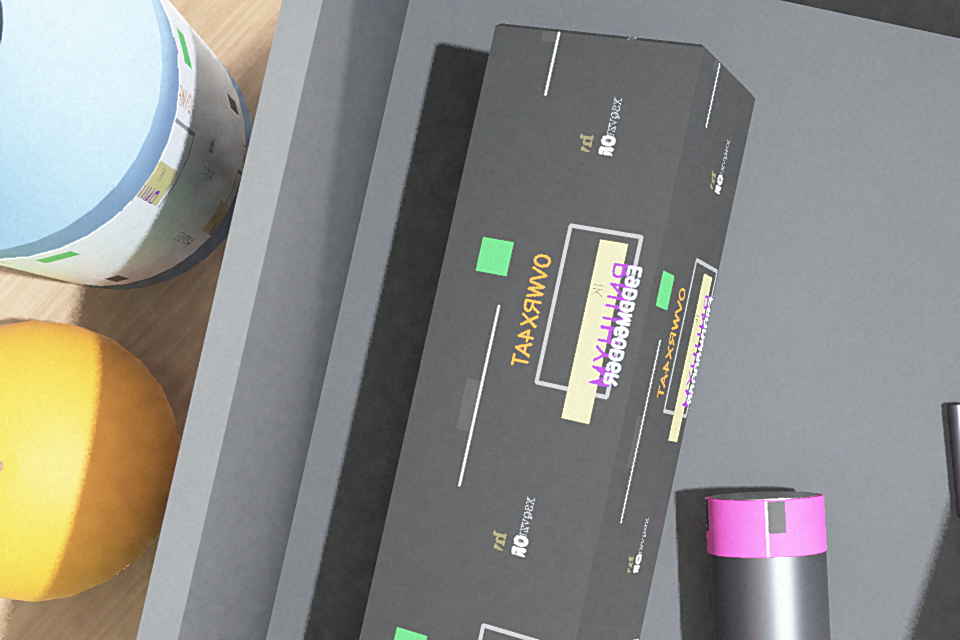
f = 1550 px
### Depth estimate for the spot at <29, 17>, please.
24 cm

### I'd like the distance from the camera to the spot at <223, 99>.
32 cm

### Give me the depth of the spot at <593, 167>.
31 cm

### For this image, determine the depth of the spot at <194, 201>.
32 cm

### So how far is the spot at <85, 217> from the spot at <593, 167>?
10 cm

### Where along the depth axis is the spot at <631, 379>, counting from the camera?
30 cm

